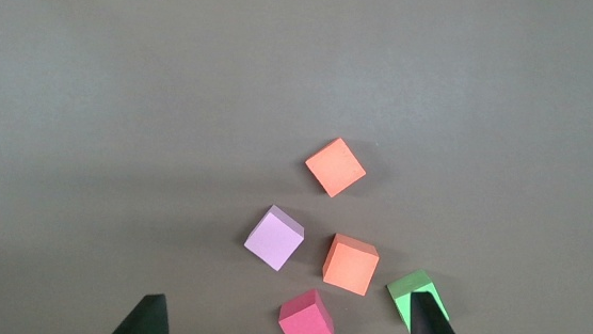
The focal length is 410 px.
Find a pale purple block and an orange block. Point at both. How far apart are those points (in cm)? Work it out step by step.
Pale purple block: pixel (277, 234), depth ≈ 56.2 cm
Orange block: pixel (351, 263), depth ≈ 56.6 cm
Difference across the image ≈ 10.8 cm
Depth difference = 56.6 − 56.2 = 0.4 cm
Total distance = √(difference across the image² + depth difference²) = √(10.8² + 0.4²) = 10.8 cm
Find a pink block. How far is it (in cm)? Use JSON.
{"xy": [306, 322], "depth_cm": 57.5}
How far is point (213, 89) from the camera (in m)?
0.619
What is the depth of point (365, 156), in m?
0.621
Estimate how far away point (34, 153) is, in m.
0.626
